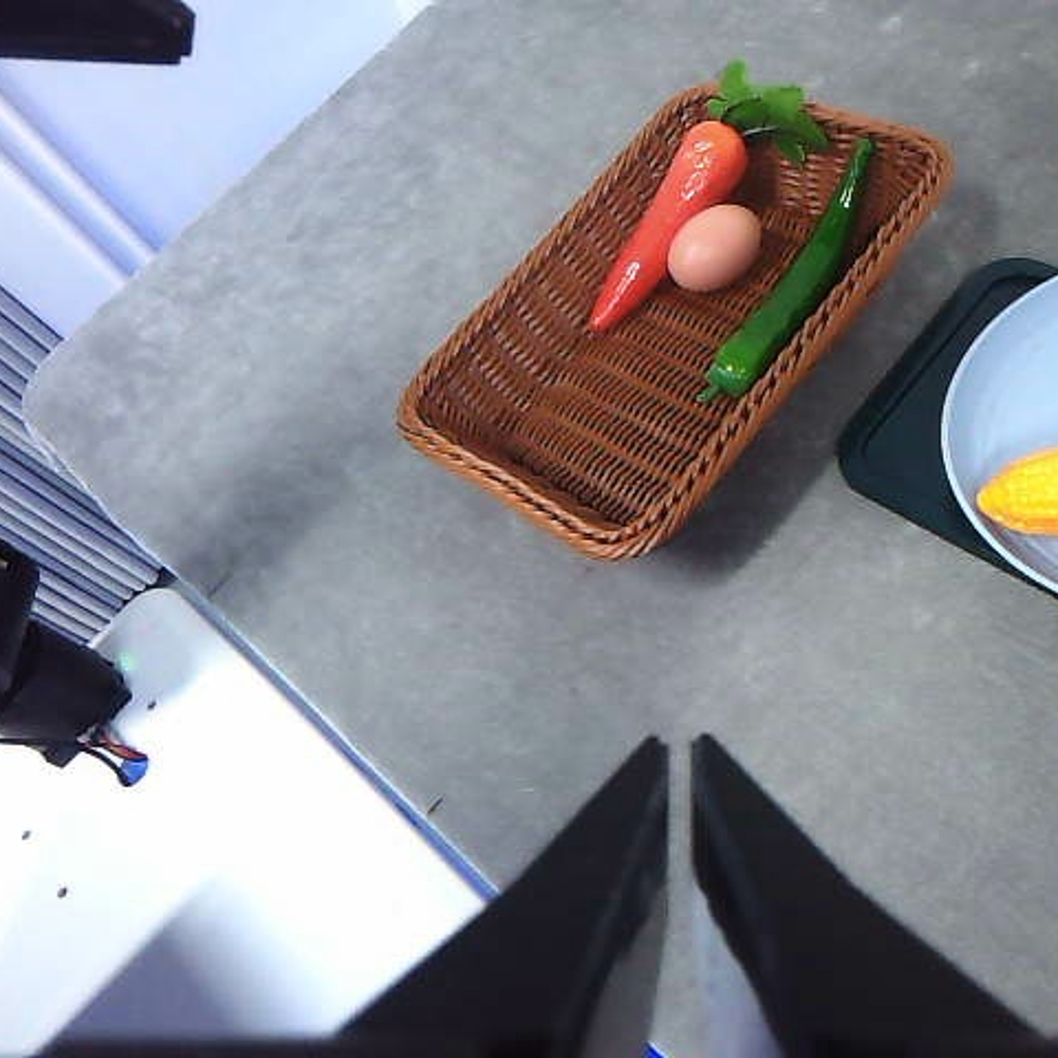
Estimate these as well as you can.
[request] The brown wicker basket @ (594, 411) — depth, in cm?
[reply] 56.2 cm
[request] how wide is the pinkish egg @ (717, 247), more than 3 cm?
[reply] yes
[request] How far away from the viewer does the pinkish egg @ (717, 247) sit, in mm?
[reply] 550 mm
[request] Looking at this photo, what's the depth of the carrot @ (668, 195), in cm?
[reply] 56.5 cm
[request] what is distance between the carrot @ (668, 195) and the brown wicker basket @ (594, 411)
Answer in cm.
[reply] 13.0 cm
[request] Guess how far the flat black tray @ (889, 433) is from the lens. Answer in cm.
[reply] 50.4 cm
